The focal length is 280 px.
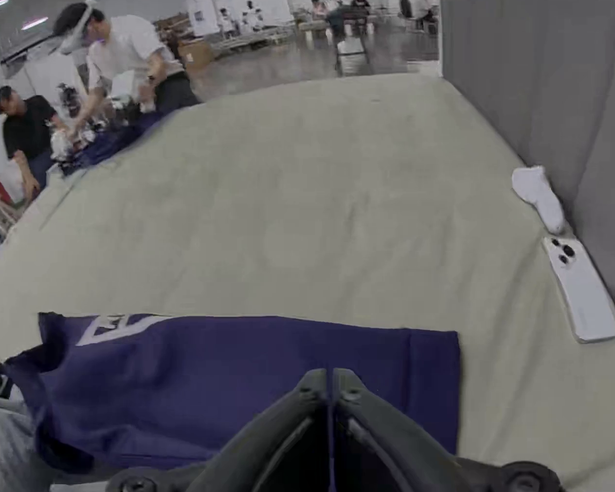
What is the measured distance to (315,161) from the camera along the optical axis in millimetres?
509

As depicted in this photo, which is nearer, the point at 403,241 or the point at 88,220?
the point at 403,241

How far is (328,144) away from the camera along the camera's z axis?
54.6cm

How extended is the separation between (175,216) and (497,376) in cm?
54.4

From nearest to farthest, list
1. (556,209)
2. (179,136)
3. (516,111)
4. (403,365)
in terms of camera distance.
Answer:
1. (403,365)
2. (556,209)
3. (516,111)
4. (179,136)

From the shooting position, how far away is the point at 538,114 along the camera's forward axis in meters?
0.323

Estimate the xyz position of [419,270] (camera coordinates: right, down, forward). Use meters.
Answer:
(0.132, 0.029, 0.310)

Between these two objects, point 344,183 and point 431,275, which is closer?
point 431,275

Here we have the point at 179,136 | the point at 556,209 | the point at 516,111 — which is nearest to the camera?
the point at 556,209

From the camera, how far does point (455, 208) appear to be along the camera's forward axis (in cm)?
36.4

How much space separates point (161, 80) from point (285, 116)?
94.2 cm

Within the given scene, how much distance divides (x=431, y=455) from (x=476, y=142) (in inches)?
23.32

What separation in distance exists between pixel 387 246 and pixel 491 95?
49.2 centimetres

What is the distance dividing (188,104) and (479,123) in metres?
1.240

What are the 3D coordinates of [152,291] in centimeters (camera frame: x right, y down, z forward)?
(-23.4, 6.6, 37.3)

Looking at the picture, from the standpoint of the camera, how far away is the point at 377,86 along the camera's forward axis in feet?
2.549

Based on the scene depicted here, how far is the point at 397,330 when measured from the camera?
0.259 meters

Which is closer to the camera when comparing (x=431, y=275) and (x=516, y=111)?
(x=431, y=275)

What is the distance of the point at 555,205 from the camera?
29.2cm

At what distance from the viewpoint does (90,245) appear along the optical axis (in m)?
0.499

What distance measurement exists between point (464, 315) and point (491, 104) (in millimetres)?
535

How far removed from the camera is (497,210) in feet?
1.133

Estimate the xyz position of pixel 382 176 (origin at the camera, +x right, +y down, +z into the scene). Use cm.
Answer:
(12.4, -11.7, 44.0)
